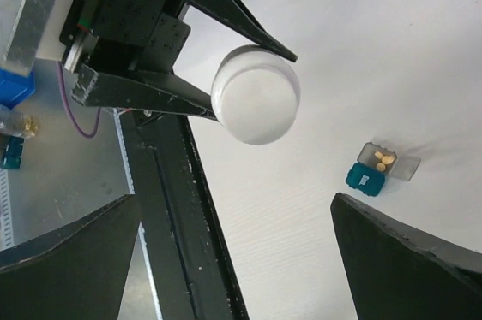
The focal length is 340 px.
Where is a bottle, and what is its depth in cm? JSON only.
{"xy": [0, 118], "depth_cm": 68.3}
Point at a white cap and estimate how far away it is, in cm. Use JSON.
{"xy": [256, 90], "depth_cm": 16.2}
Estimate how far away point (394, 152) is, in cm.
38.3
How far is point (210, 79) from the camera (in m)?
0.542
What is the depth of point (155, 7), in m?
0.195
